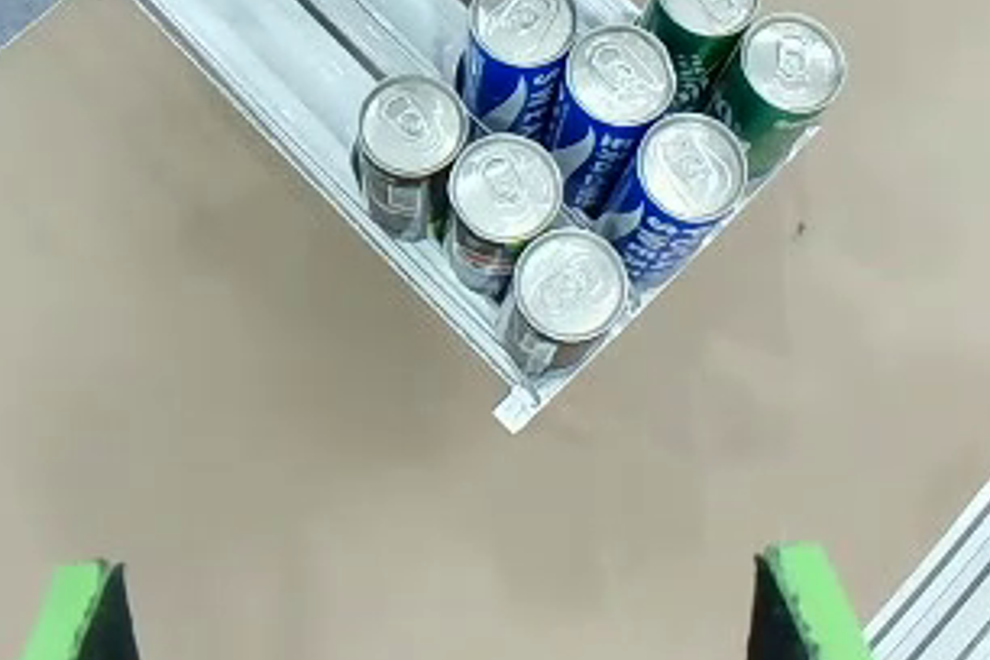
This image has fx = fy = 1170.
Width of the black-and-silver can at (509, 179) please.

about 47 mm

